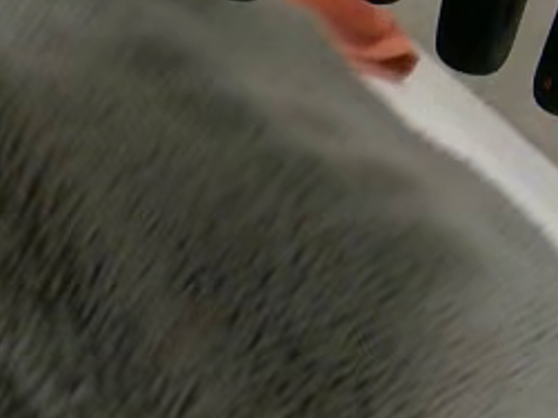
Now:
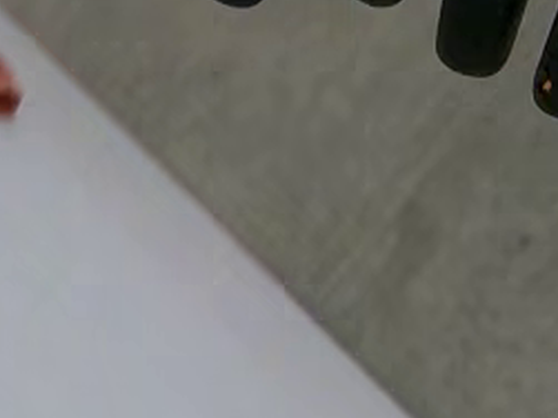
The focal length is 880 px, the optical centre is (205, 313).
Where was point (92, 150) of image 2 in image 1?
[462, 109]
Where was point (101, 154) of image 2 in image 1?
[469, 114]
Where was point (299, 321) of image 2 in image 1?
out of view
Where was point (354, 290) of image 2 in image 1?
out of view
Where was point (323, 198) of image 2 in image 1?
out of view
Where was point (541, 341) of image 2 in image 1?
out of view
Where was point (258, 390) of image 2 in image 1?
out of view
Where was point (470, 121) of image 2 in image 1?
out of view
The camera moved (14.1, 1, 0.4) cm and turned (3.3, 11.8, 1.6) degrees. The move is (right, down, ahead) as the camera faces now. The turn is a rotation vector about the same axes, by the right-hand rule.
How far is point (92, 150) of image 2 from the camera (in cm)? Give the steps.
Match in image 1: (462, 109)
Lens distortion: small
With the camera's turn undone = (462, 109) rotated by (-3.3, -11.8, -1.6) degrees = (267, 164)
Shift in x = 267 - 92 = 175 px
Pixels from centre = 267 - 205 = 62 px
Depth = (focal length * move right - pixels from centre * move ahead) / shift = (880 * 14.1 - 62 * 0.4) / 175 = (12408 - 24.8) / 175 = 12383.2 / 175 = 70.8 cm
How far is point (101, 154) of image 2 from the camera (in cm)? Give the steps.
Match in image 1: (469, 114)
Lens distortion: small
With the camera's turn undone = (469, 114) rotated by (-3.3, -11.8, -1.6) degrees = (274, 169)
Shift in x = 274 - 101 = 173 px
Pixels from centre = 274 - 205 = 69 px
Depth = (focal length * move right - pixels from centre * move ahead) / shift = (880 * 14.1 - 69 * 0.4) / 173 = (12408 - 27.6) / 173 = 12380.4 / 173 = 71.6 cm
